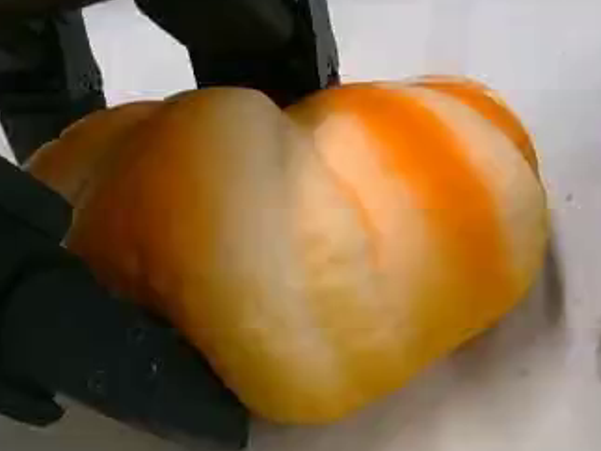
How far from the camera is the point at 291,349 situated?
0.363 ft

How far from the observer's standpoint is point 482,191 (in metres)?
0.123

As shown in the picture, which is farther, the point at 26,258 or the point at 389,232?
the point at 389,232

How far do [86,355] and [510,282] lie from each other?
2.81 inches

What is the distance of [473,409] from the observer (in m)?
0.143

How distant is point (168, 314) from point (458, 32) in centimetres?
16.2

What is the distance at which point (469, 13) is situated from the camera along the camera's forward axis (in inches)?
9.57

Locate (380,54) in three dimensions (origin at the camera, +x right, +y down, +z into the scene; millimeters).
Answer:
(25, -54, 233)

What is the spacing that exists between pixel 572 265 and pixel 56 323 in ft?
0.374

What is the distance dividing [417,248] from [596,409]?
50mm

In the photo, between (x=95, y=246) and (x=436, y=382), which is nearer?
(x=95, y=246)

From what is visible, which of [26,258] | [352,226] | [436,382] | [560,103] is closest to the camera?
[26,258]

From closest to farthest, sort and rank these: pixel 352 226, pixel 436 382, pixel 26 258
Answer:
1. pixel 26 258
2. pixel 352 226
3. pixel 436 382

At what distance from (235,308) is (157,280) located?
1.3 cm

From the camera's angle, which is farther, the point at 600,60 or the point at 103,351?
the point at 600,60

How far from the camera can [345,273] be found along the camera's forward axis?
0.366 feet

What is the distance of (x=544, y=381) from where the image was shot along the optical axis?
145 millimetres

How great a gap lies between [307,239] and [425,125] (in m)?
0.030

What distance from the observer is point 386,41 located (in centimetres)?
23.8

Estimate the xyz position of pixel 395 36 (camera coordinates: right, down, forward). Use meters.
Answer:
(0.031, -0.062, 0.240)

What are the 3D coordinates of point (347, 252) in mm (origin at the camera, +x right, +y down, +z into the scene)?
(7, 4, 112)

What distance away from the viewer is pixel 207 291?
0.352 ft

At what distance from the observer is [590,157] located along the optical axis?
18.6 centimetres
